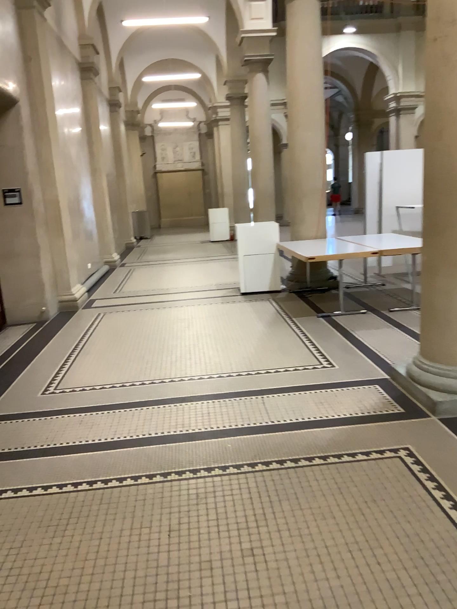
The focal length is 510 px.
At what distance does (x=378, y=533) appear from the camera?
2.19m

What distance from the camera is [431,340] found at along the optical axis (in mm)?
3432

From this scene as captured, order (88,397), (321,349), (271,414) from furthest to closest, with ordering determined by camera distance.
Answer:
(321,349) → (88,397) → (271,414)

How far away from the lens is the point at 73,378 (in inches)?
170

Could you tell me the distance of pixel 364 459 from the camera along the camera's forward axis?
2.78 m

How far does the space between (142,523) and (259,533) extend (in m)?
0.55

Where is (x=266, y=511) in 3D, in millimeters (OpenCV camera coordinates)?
(185, 1009, 2396)

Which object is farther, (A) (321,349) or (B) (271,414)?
(A) (321,349)

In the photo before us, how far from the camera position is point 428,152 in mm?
3154

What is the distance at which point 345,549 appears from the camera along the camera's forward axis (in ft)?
6.92

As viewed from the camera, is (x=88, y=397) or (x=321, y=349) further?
(x=321, y=349)

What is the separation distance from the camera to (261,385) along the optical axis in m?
3.94

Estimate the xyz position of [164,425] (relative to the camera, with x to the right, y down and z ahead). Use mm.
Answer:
(-417, 846, 3352)

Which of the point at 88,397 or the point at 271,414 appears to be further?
the point at 88,397

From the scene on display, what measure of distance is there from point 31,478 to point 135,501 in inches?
26.9

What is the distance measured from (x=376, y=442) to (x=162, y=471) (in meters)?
1.24

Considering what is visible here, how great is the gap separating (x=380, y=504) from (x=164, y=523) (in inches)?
40.1

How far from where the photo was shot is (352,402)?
3521mm

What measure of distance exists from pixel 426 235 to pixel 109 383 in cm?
267

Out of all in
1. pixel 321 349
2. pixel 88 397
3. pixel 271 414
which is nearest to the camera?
pixel 271 414

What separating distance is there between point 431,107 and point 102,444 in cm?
292

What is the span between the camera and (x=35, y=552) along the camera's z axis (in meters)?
2.22

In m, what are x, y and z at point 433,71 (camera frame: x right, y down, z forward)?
(1.26, -1.39, 3.11)
